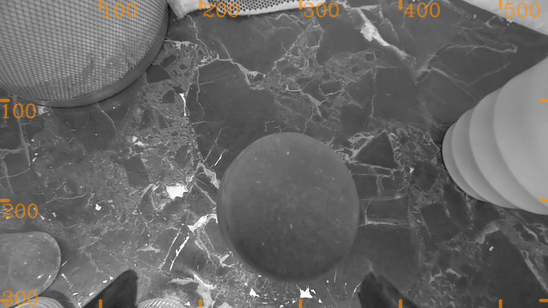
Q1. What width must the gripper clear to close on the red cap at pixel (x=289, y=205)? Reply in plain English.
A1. A gripper closing on the red cap at pixel (x=289, y=205) needs an opening of about 0.064m.

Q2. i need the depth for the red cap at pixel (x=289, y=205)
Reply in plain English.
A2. The distance from the camera to the red cap at pixel (x=289, y=205) is 0.103m.

